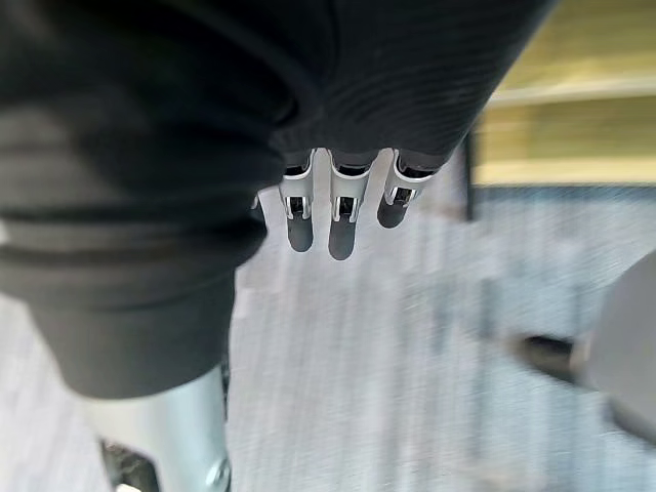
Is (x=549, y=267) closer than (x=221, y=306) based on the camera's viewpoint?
No

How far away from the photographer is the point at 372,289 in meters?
0.59

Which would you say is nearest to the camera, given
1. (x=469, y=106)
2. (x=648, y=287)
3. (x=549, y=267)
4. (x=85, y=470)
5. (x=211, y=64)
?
(x=211, y=64)

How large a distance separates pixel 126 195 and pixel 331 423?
0.60 metres

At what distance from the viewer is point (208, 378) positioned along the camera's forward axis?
6.3cm

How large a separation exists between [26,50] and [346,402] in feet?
1.97

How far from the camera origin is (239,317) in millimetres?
664

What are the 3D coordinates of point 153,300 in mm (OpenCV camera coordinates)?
(-28, 7, 52)

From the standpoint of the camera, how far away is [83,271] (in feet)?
0.15

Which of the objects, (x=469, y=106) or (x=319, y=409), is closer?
(x=469, y=106)

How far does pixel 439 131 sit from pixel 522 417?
0.56 metres

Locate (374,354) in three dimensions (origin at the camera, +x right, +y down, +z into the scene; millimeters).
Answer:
(100, 175, 564)

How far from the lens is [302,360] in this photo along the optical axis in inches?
23.36

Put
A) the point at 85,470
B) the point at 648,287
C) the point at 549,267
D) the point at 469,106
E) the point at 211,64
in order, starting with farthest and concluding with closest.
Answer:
the point at 85,470, the point at 549,267, the point at 648,287, the point at 469,106, the point at 211,64

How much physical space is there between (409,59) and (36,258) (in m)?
0.07

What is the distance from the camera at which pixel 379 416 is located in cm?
53.8

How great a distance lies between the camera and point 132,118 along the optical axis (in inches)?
1.62

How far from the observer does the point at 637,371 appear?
221 mm

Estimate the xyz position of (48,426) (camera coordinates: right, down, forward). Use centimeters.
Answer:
(-78.2, 48.8, 87.9)

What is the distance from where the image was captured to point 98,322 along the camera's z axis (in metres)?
0.05

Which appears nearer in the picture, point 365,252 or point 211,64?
point 211,64

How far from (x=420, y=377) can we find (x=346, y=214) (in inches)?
18.51

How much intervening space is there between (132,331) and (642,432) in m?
0.34
